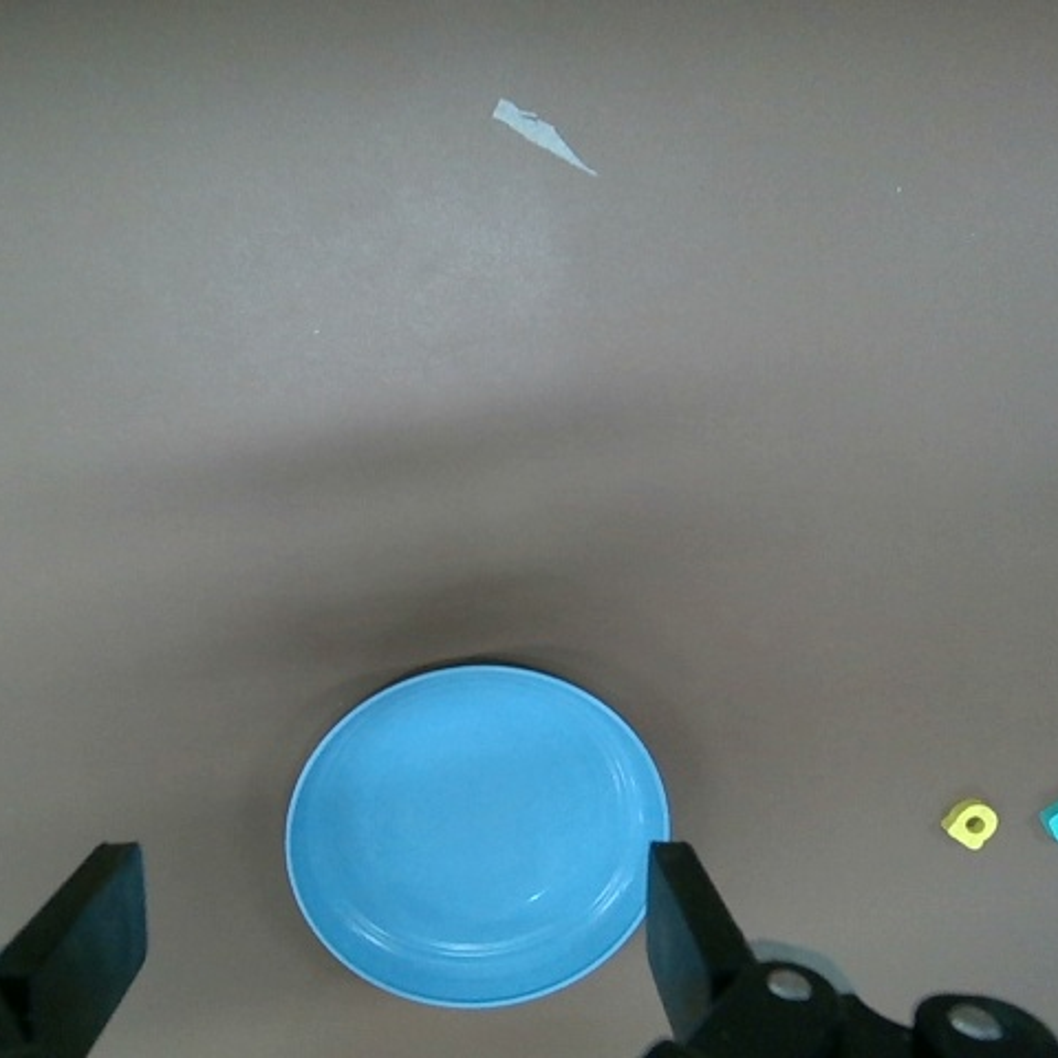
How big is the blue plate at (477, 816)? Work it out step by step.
True span ≈ 19.6 cm
Edges: (287, 836), (666, 836)
Span in the image = 666 − 287 = 379 px
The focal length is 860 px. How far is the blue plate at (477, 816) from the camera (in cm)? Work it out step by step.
Distance from the camera = focal length × true span / span in the image = 860 × 19.6 / 379 = 44.5 cm
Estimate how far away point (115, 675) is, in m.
0.435
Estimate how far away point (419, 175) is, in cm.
39.0
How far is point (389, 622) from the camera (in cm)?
43.6
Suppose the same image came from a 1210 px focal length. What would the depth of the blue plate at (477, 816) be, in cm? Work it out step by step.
Distance from the camera = focal length × true span / span in the image = 1210 × 19.6 / 379 = 62.6 cm
